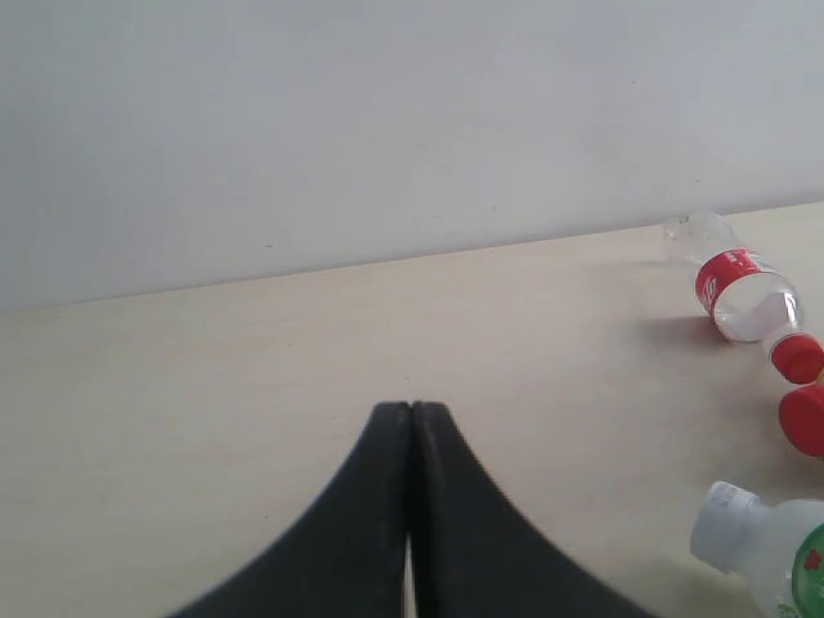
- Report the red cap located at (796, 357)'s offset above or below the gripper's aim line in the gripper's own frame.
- Down: 4.5 inches
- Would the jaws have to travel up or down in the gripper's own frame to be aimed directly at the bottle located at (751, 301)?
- Down
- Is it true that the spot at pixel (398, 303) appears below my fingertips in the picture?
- No
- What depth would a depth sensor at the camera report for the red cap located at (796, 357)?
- 15.8 inches
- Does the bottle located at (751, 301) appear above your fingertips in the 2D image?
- Yes
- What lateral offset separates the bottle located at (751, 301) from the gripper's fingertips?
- Right: 10.0 inches
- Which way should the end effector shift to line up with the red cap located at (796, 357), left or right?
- Right
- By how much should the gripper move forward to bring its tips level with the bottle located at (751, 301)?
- 13.4 inches
